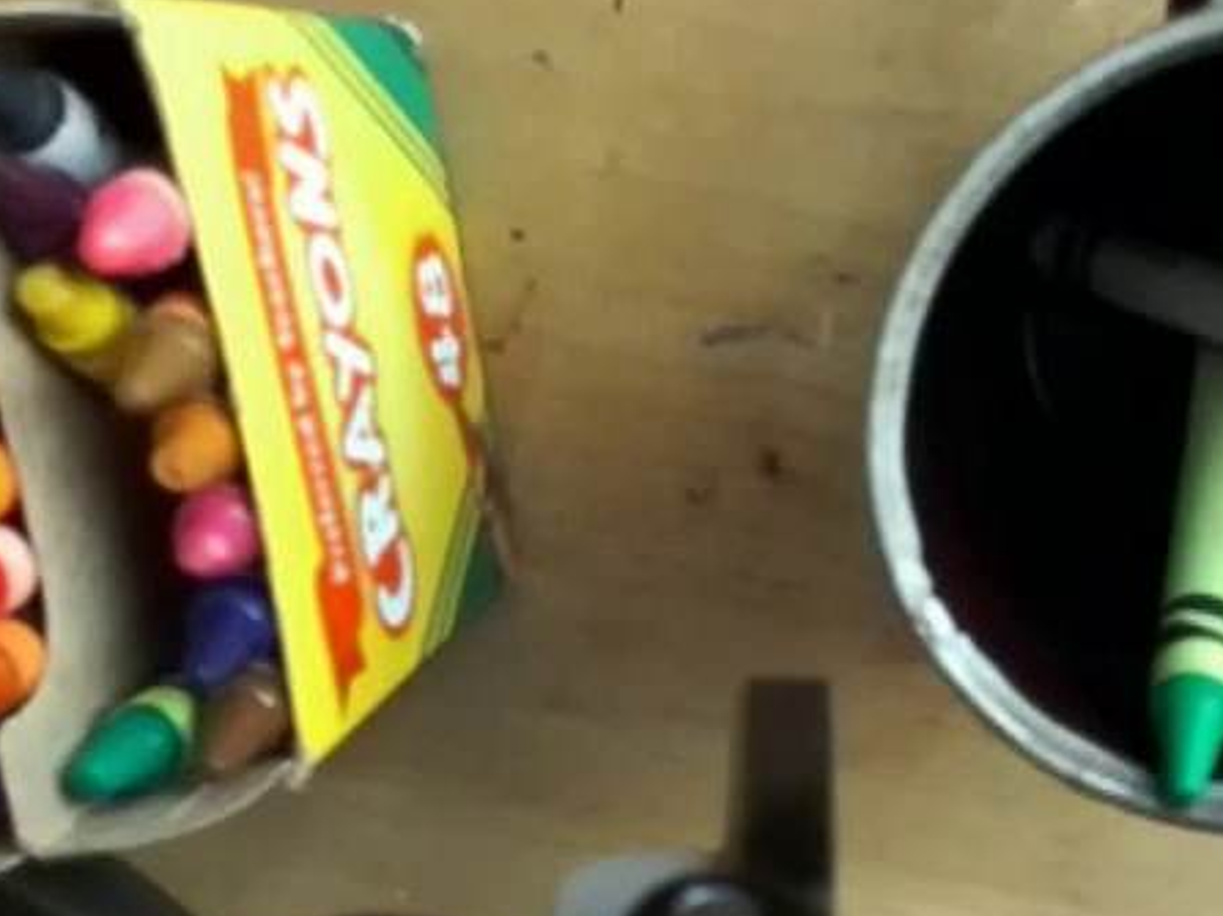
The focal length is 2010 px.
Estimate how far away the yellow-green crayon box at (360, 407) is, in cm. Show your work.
Physical size ≈ 7.2 cm
Endpoints: (267, 9), (421, 666)
Size in the image = √((421 − 267)² + (666 − 9)²) = 675 px
Distance = focal length × physical size / size in the image = 2010 × 7.2 / 675 = 21.4 cm
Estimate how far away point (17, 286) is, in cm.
18.4
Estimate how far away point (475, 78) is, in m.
0.26
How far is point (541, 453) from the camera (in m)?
0.27
